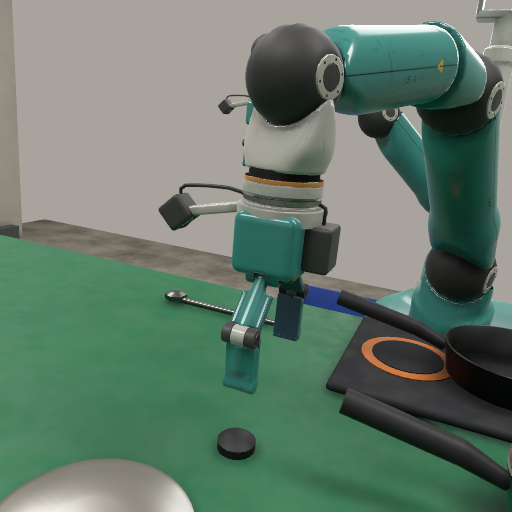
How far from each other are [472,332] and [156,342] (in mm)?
429

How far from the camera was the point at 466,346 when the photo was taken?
648mm

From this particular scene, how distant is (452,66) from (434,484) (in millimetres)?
378

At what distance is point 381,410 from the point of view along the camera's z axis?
14.98 inches

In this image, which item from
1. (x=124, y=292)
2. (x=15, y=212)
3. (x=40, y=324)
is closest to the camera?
(x=40, y=324)

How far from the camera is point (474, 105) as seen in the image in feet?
1.665

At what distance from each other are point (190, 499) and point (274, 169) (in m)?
0.267

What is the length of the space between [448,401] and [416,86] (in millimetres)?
342

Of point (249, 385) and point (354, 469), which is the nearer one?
point (249, 385)

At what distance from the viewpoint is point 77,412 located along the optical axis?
47.4cm

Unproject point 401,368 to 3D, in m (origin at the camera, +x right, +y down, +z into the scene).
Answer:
(0.181, 0.140, 0.593)

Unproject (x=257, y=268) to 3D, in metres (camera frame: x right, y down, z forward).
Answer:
(0.001, 0.009, 0.358)

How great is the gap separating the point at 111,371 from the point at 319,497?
281 millimetres

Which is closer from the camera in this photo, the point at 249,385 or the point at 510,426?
the point at 249,385

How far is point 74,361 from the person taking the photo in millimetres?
568

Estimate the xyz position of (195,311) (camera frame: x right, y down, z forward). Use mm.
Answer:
(-95, 87, 748)

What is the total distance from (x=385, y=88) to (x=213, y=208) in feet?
0.551

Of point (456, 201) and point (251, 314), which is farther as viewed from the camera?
point (456, 201)

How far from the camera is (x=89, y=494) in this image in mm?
360

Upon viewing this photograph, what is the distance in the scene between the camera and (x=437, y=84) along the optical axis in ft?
1.433

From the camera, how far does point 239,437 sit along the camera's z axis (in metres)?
0.436

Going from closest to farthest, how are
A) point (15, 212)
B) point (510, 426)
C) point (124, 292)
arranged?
1. point (510, 426)
2. point (124, 292)
3. point (15, 212)

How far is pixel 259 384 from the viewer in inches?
21.84
